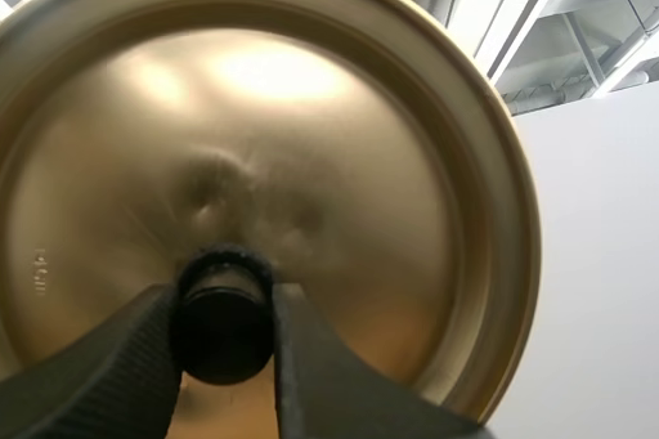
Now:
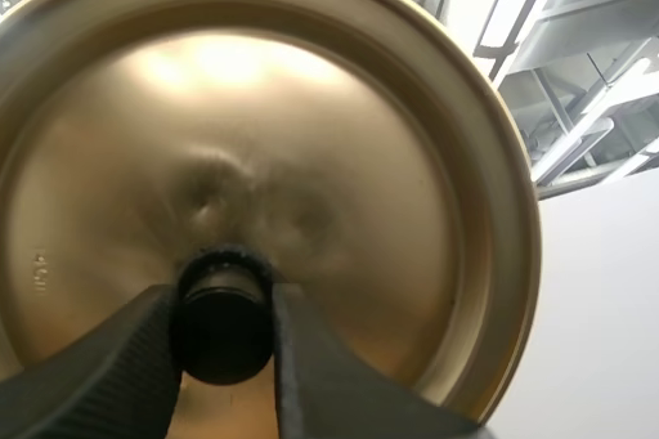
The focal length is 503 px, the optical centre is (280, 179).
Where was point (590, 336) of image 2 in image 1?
[634, 241]
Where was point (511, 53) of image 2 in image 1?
out of view
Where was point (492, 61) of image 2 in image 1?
out of view
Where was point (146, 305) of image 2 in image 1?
on the gripper
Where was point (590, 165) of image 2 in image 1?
hidden
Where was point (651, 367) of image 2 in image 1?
out of view
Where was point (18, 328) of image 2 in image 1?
moved
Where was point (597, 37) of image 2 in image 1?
out of view
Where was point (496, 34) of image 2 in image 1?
out of view
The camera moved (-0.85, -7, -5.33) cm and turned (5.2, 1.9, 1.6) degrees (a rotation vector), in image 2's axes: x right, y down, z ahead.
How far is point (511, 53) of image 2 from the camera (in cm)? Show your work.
In image 1: out of view, so can't triangulate
Estimated depth ~ 241.6 cm
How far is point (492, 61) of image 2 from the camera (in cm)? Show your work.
In image 1: out of view, so can't triangulate
Estimated depth ~ 248.4 cm
